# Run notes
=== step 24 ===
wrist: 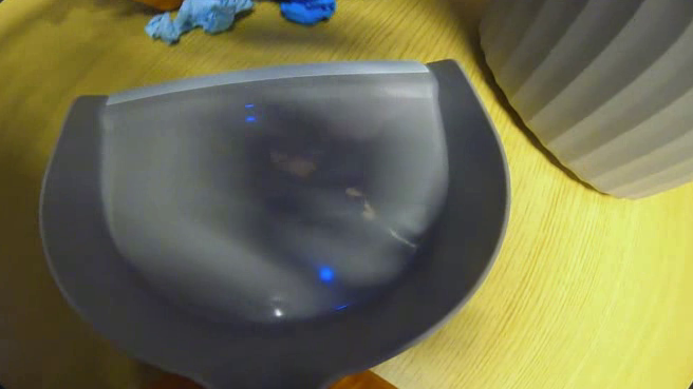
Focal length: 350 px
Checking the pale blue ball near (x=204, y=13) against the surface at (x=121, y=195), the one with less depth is the surface at (x=121, y=195).
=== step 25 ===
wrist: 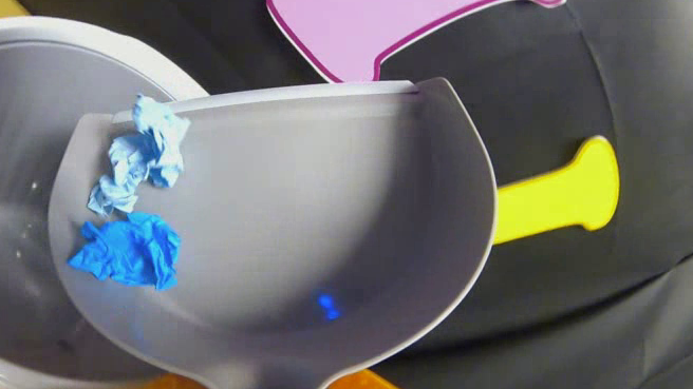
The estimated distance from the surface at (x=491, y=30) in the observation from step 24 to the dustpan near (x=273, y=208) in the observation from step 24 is 160 millimeters.
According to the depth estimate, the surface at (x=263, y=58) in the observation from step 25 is 271 millimeters from the camera.
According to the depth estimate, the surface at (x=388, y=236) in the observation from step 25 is 151 millimeters from the camera.
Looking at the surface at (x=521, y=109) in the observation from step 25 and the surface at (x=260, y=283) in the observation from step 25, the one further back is the surface at (x=521, y=109) in the observation from step 25.
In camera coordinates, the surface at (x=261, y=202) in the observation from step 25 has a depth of 148 millimeters.
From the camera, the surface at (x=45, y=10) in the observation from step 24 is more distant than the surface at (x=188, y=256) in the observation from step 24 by 52 millimeters.
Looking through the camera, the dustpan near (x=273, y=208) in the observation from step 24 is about 145 millimeters away.
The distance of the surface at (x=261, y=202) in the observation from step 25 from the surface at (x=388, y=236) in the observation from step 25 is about 60 millimeters.
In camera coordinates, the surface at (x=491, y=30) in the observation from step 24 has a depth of 155 millimeters.
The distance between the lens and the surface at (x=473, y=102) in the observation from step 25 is 276 millimeters.
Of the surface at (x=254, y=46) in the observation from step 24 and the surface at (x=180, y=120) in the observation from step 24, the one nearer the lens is the surface at (x=180, y=120) in the observation from step 24.
